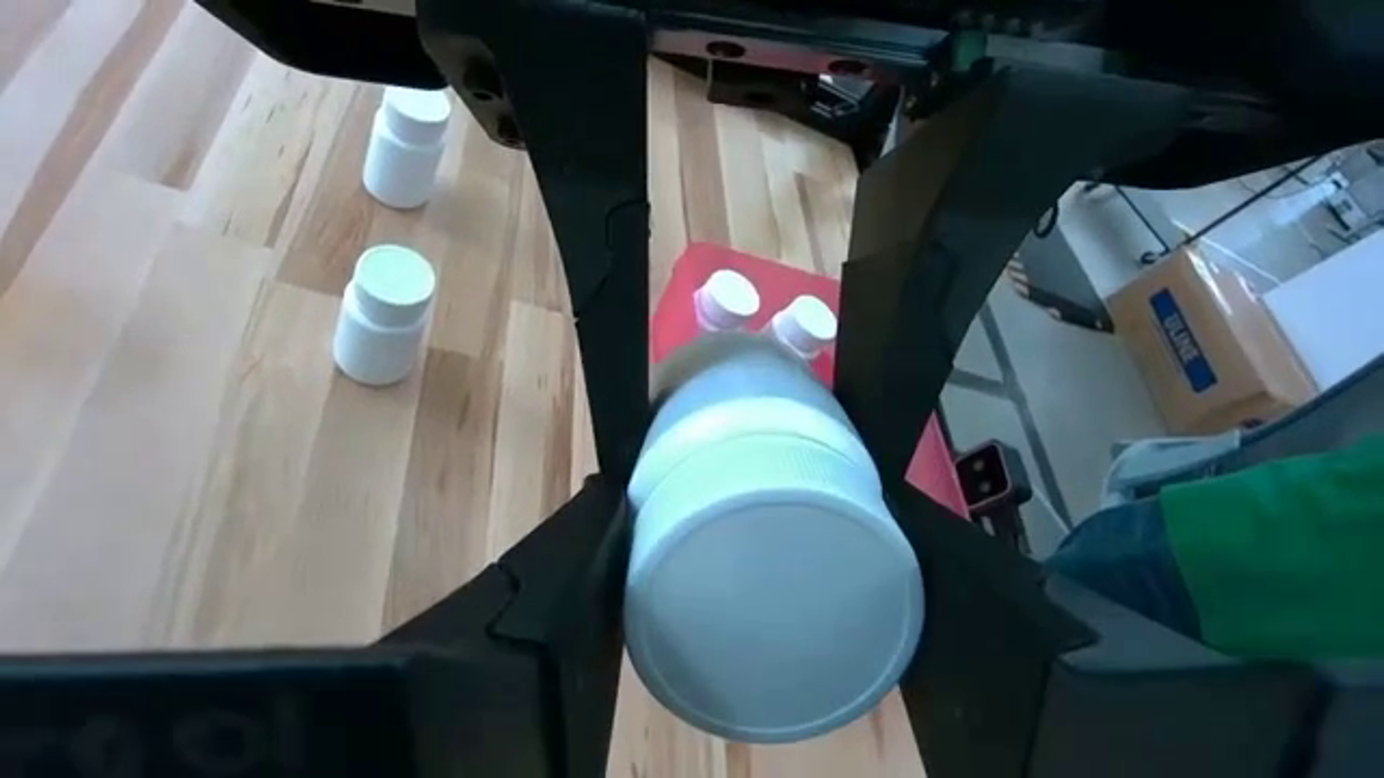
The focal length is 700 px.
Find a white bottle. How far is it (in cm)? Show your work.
Location: (411, 117)
Opposite edges: (369, 139), (441, 154)
Size in pixels = √((441 - 369)² + (154 - 139)²) = 74 px
Actual size ≈ 4.1 cm
Distance = focal length × actual size / size in pixels = 700 × 4.1 / 74 = 38.8 cm
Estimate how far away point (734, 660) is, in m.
0.085
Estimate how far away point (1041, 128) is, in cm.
9.6
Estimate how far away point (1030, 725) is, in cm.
6.4
